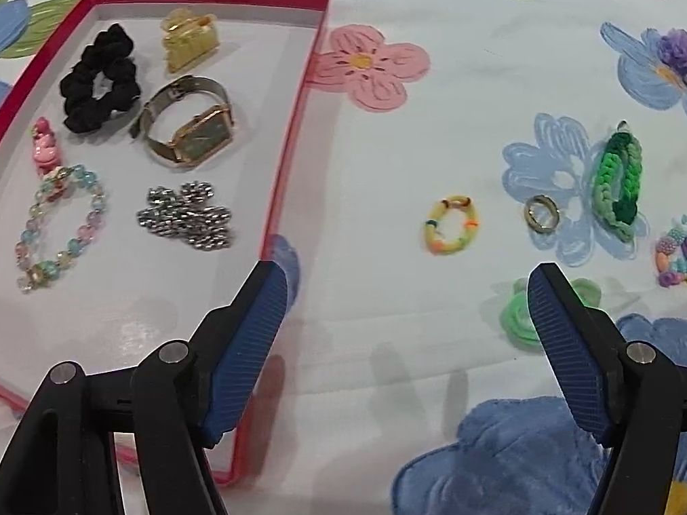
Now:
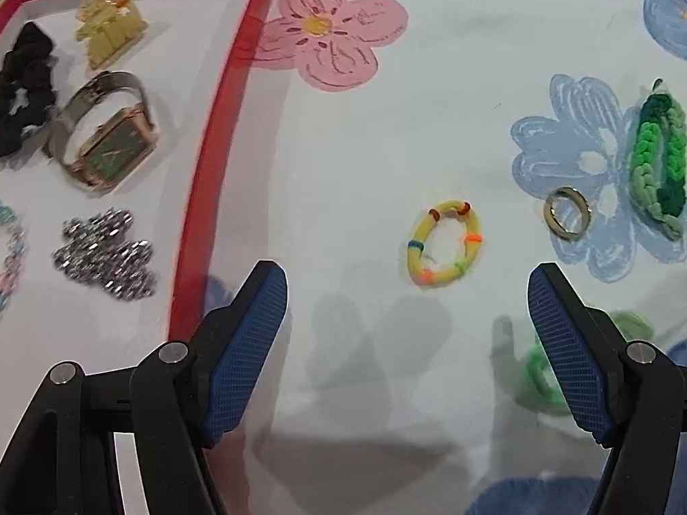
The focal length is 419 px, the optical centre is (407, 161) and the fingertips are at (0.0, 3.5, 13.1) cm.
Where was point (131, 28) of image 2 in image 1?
[209, 43]
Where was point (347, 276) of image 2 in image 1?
[380, 241]
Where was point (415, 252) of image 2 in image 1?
[431, 228]
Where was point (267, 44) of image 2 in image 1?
[322, 71]
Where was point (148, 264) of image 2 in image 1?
[228, 223]
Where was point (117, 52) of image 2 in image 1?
[194, 61]
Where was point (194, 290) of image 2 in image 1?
[268, 244]
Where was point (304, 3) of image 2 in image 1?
[350, 42]
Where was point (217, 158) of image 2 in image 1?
[290, 153]
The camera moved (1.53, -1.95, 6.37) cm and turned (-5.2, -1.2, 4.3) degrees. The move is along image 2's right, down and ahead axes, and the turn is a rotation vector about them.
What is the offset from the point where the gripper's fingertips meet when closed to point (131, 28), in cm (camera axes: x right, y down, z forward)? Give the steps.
Match in image 1: (209, 43)
Lens distortion: too large to triangulate
Depth by eye: about 18.4 cm
Right of the camera: about -15.0 cm
Down from the camera: about -7.3 cm
From the fingertips = (right, down, depth) - fingertips = (-15.0, -7.3, 18.4) - (0.0, 3.5, 13.1) = (-15.0, -10.8, 5.3) cm
Would closing now pinch that exact spot? no
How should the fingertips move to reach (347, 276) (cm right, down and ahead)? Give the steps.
Match in image 1: (380, 241)
Lens distortion: small
Corrected for the turn = (380, 241) rotated by (5.2, 1.2, -4.3) degrees = (394, 204)
Disparity in y = 204 - 276 = -72 px
Pixels from centre = 204 - 161 = 43 px
Depth = (focal length * move down - pixels from centre * move ahead) / disparity = (419 * (-1.95) - 43 * 6.37) / (-72) = (-817.05 - 273.91) / (-72) = -1090.96 / (-72) = 15.2 cm
Right of the camera: about -2.2 cm
Down from the camera: about 4.3 cm
From the fingertips = (right, down, depth) - fingertips = (-2.2, 4.3, 15.2) - (0.0, 3.5, 13.1) = (-2.2, 0.8, 2.1) cm
Would closing now pinch that exact spot? no
